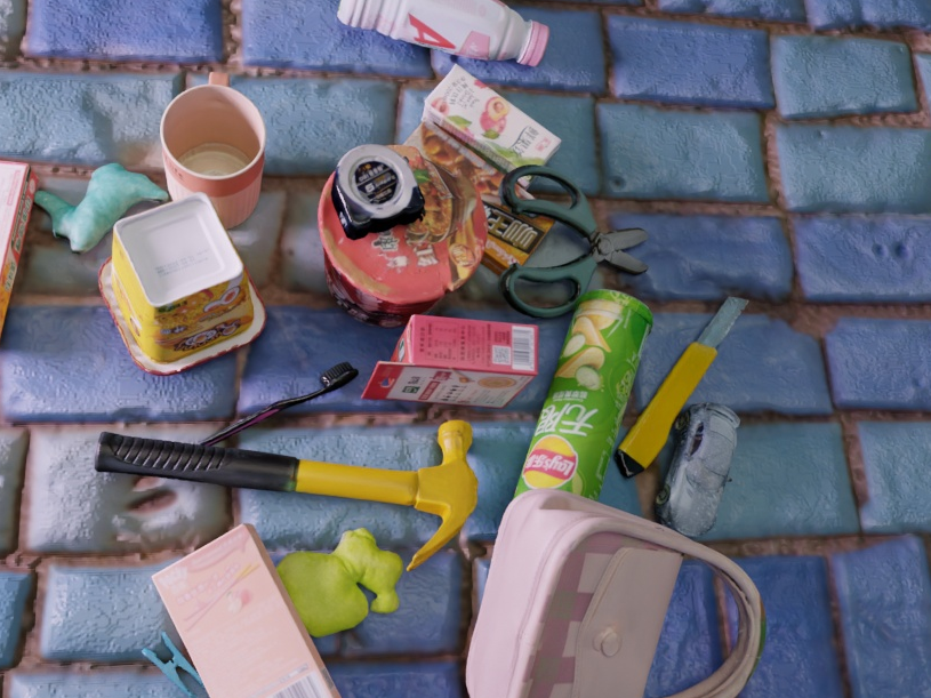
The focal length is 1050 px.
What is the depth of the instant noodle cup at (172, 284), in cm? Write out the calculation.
Edges: (143, 211), (211, 359)
Real size parallel to the image plane ≈ 12.9 cm
Size in pixels = √((211 - 143)² + (359 - 211)²) = 163 px
Depth = focal length × real size / size in pixels = 1050 × 12.9 / 163 = 83.1 cm
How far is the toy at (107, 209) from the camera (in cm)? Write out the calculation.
Edges: (54, 235), (146, 175)
Real size parallel to the image plane ≈ 9.2 cm
Size in pixels = √((146 - 54)² + (235 - 175)²) = 110 px
Depth = focal length × real size / size in pixels = 1050 × 9.2 / 110 = 87.8 cm
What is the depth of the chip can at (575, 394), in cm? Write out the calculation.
Edges: (623, 292), (558, 489)
Real size parallel to the image plane ≈ 17.6 cm
Size in pixels = √((623 - 558)² + (489 - 292)²) = 207 px
Depth = focal length × real size / size in pixels = 1050 × 17.6 / 207 = 89.3 cm
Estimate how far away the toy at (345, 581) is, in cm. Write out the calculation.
Edges: (291, 601), (401, 558)
Real size parallel to the image plane ≈ 9.2 cm
Size in pixels = √((401 - 291)² + (601 - 558)²) = 118 px
Depth = focal length × real size / size in pixels = 1050 × 9.2 / 118 = 81.9 cm
